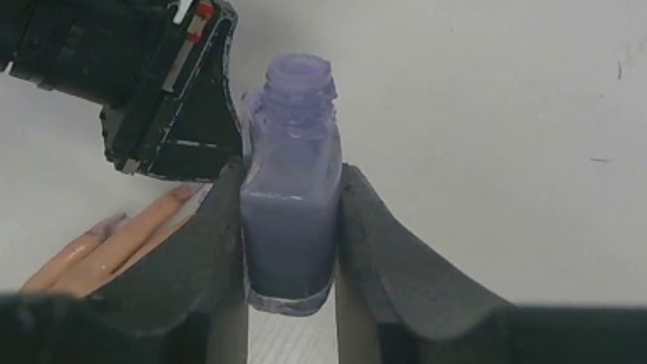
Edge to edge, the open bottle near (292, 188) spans 2 cm.
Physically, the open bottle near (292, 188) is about 5 cm in length.
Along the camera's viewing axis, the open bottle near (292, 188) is 12 cm out.
